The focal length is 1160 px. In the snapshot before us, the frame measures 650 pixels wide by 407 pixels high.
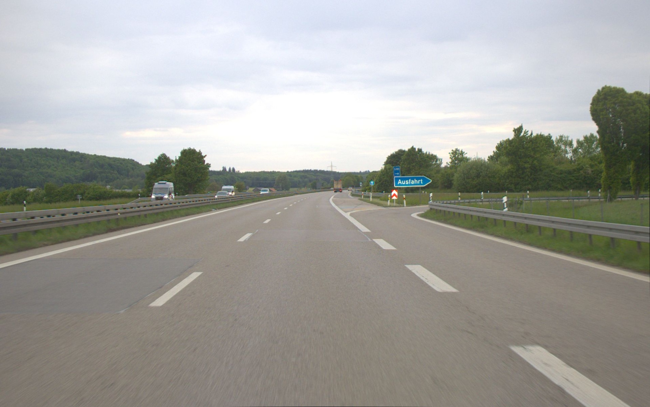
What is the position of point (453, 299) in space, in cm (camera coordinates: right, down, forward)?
(180, 137, 1601)

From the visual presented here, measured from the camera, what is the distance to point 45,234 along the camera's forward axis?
103 ft

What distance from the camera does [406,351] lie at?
432 inches

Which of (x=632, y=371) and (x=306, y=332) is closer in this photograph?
(x=632, y=371)

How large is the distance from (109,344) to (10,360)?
129cm

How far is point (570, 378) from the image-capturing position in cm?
934

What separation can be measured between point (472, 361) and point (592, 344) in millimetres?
1767

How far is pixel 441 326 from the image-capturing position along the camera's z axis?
12.9 m

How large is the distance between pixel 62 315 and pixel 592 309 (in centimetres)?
658

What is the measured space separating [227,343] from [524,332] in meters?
3.28

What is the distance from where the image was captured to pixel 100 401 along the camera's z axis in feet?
27.2

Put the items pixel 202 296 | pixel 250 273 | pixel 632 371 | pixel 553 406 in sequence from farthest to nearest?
pixel 250 273 > pixel 202 296 > pixel 632 371 > pixel 553 406

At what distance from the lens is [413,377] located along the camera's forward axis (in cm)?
941

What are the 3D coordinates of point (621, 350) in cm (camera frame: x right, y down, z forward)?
(284, 142, 1105)

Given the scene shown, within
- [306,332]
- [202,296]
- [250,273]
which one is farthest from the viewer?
[250,273]

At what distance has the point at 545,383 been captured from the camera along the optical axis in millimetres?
9104

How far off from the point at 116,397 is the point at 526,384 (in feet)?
10.4

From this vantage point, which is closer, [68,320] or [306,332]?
[306,332]

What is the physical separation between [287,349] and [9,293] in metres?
7.05

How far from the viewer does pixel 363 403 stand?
8237 mm

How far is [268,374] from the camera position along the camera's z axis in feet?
31.5

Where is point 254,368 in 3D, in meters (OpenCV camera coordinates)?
(-0.58, 1.42, 9.85)
